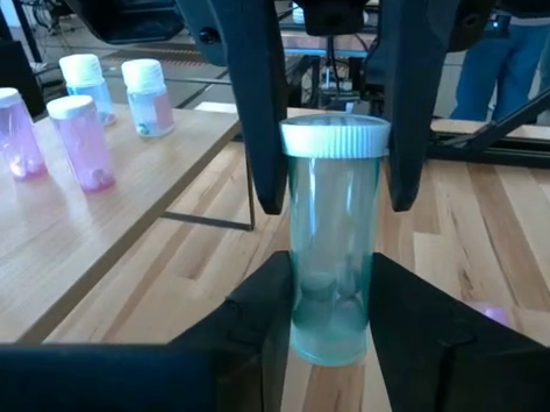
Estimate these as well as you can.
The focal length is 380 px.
To centre the shelf board located at (100, 214) in the photo, should the shelf board located at (100, 214) be slid left or right, as seen from the camera? right
Which half of the frame is the worse place to drop a tool that must not touch the part of the shelf board located at (100, 214), right or left? left
